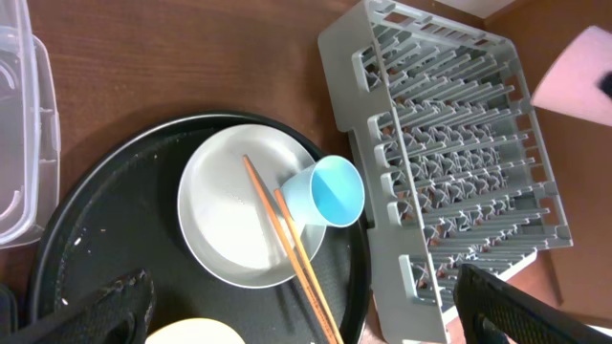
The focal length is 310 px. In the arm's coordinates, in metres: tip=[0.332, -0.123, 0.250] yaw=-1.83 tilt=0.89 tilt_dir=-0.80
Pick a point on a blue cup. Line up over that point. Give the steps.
Blue cup: pixel (323, 192)
Spot straight below the gripper: (164, 264)
Offset right in the picture ≈ 0.161 m
Offset up in the picture ≈ 0.085 m
Picture right, in the arm's axes = (cos(yaw), sin(yaw)) = (cos(-1.83), sin(-1.83)) = (-0.256, -0.967)
Picture up, in the arm's axes = (-sin(yaw), cos(yaw)) = (0.967, -0.256)
Move = offset right * picture right + offset up * picture up = 0.161 * (-0.256, -0.967) + 0.085 * (0.967, -0.256) = (0.041, -0.177) m
New position = tip + move = (0.332, -0.123) + (0.041, -0.177) = (0.373, -0.300) m
Length of the move = sqrt(0.041^2 + (-0.177)^2) = 0.182 m
Lined up before the move (within 0.02 m)? 0.182 >= 0.02, so no
